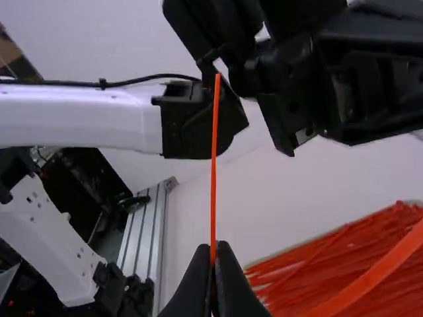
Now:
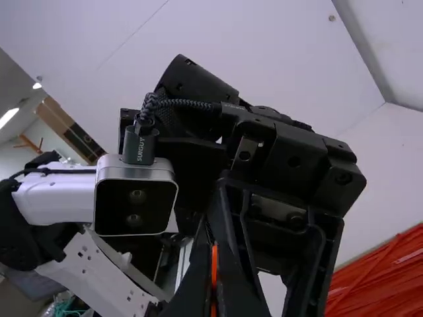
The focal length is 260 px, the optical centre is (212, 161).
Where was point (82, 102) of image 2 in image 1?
[36, 31]
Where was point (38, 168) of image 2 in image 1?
moved
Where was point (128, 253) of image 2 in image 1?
[67, 213]
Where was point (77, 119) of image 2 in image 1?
[26, 50]
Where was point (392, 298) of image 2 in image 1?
[334, 279]
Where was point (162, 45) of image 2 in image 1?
out of view
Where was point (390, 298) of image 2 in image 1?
[332, 279]
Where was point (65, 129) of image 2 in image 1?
[0, 64]
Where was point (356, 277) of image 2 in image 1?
[305, 258]
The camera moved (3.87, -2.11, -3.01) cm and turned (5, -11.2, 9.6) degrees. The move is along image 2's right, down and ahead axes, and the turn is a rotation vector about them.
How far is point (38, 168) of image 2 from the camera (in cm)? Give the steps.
Match in image 1: it moved, so can't triangulate
Depth ~ 29.6 cm
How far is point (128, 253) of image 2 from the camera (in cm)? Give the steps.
Match in image 1: (67, 213)
Lens distortion: small
Corrected for the turn = (67, 213) rotated by (-5, 11.2, -9.6) degrees = (137, 250)
Shift in x = 137 - 128 = 9 px, too small to triangulate
Depth ~ 112.0 cm
